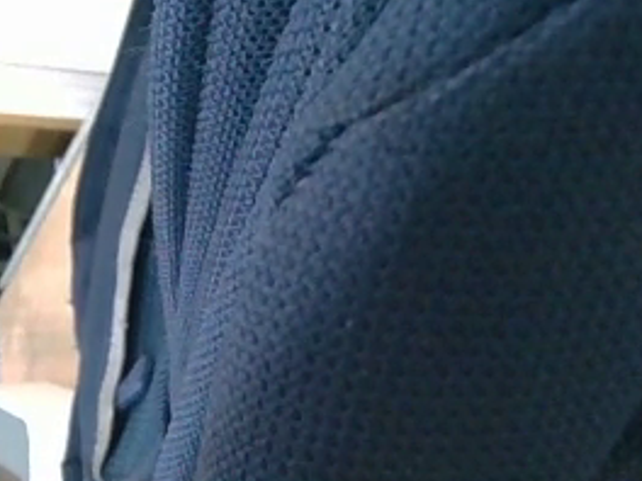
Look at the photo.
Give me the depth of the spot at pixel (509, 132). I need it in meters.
around 0.053 m

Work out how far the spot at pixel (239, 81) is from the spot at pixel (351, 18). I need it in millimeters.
around 15 mm

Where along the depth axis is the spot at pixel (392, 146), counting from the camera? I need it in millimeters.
around 54 mm

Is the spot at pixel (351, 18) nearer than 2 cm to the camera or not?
no

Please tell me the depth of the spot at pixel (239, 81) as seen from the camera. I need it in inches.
around 2.8 in

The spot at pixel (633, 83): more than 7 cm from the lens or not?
no

